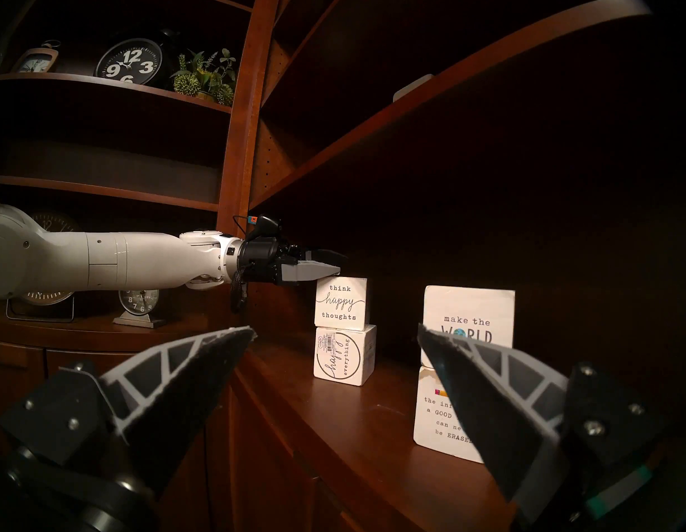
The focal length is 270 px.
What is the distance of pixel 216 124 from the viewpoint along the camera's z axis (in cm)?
70.4

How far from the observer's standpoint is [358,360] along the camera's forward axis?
15.08 inches

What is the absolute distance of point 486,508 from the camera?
0.152 metres

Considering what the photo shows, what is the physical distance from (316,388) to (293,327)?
351 millimetres

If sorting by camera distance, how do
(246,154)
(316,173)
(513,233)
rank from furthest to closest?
(246,154)
(513,233)
(316,173)

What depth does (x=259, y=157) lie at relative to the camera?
2.087ft

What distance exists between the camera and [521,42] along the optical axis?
126mm

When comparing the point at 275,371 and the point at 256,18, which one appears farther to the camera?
the point at 256,18

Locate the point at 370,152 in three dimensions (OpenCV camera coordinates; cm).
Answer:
(3.0, -12.1, 28.2)

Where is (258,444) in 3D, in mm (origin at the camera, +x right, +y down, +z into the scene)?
(-131, 282, 399)

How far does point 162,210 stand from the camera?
2.095 ft

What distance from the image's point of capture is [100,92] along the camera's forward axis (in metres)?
0.522

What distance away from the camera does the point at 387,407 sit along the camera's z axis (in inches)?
12.46

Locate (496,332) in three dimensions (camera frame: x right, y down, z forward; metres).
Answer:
(0.127, 0.055, 0.218)

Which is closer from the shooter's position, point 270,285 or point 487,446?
point 487,446

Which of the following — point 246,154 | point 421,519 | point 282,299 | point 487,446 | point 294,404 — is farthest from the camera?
point 282,299

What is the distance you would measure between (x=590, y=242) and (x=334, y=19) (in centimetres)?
47.2

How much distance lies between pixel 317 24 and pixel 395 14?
123mm

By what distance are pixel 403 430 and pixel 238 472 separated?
1.669ft

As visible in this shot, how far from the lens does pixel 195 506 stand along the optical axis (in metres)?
0.624

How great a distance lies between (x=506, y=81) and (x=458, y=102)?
37mm

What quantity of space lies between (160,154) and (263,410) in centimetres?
83.8

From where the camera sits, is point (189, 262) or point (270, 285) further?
point (270, 285)
